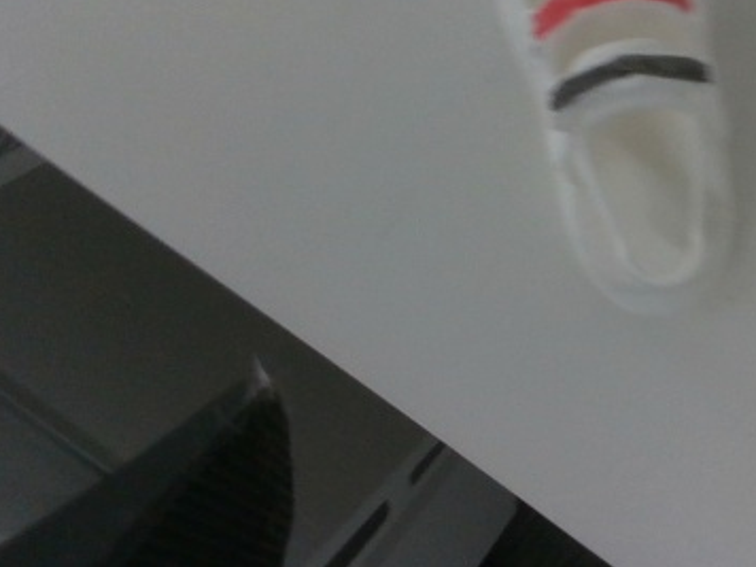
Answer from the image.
How far sideways must you move the gripper to be aligned with the shoe at [621, 66] (metres)? Answer in a sentence.
Answer: The side offset from the fingertips to the shoe at [621, 66] works out to 0.016 metres right.
How far ahead of your fingertips is the shoe at [621, 66], counting only the way the gripper faces (metres)? Answer in a sentence.
Answer: The shoe at [621, 66] lies ahead of the gripper tips, along the gripper axis, by 0.130 metres.
As viewed from the wrist camera, by how much is the shoe at [621, 66] above or below the gripper's line (metres)? Answer in a sentence.
Answer: The tool-frame vertical offset from the gripper line to the shoe at [621, 66] comes out to 0.021 metres up.
